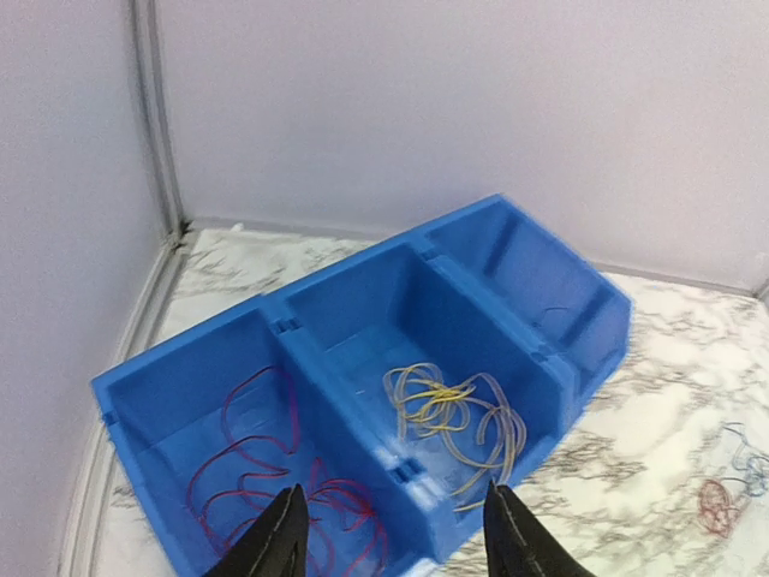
**Question:** Right or left: which way to slide the gripper toward the blue bin seen at (471,293)?
**Answer:** Right

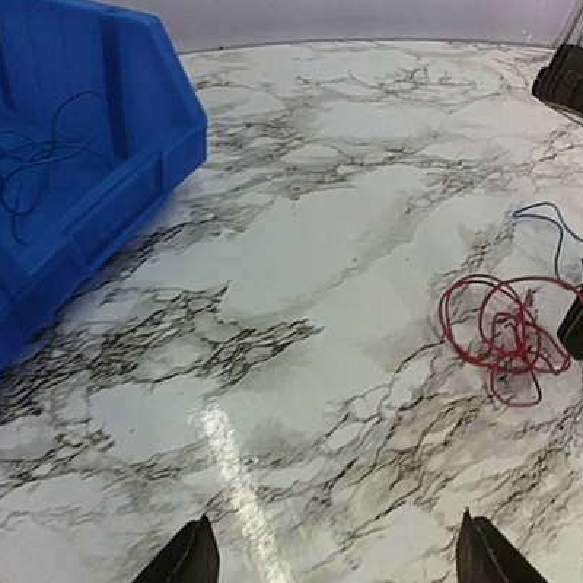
**Question:** Right or left: which way to slide the gripper toward the blue plastic bin seen at (34,123)?
**Answer:** Left

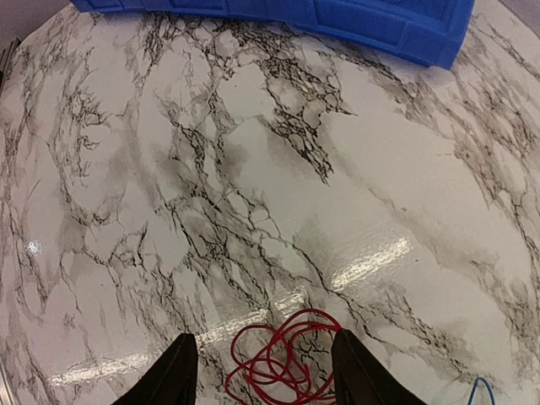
**Question:** Right or left: which way to slide the gripper toward the blue plastic bin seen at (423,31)?
**Answer:** Right

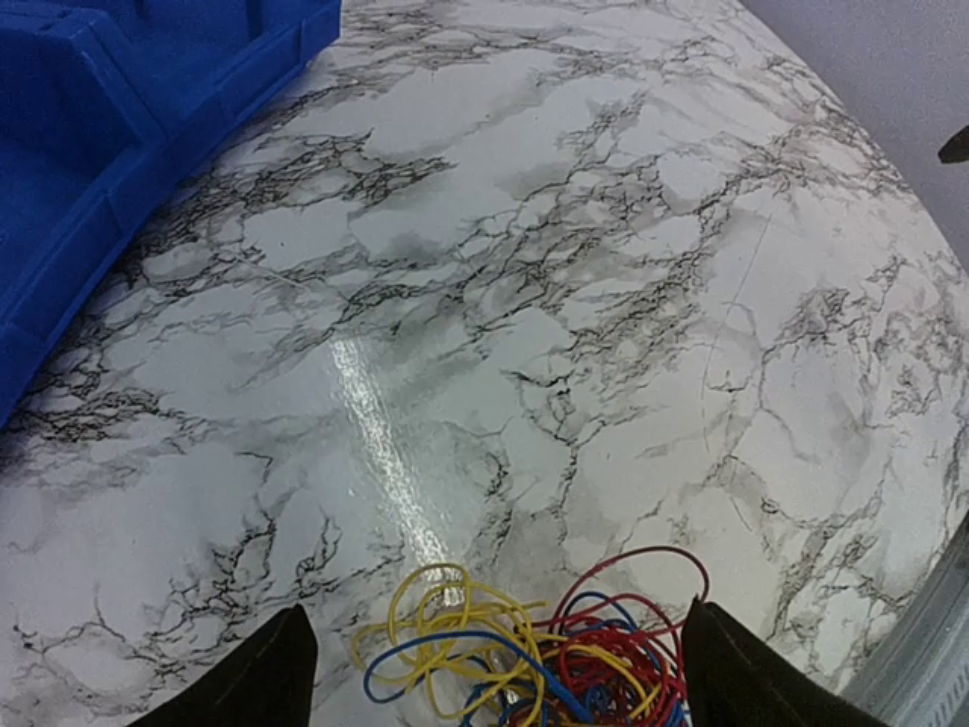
**Question:** Right or left: which way to slide the gripper toward the blue plastic bin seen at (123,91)?
**Answer:** Left

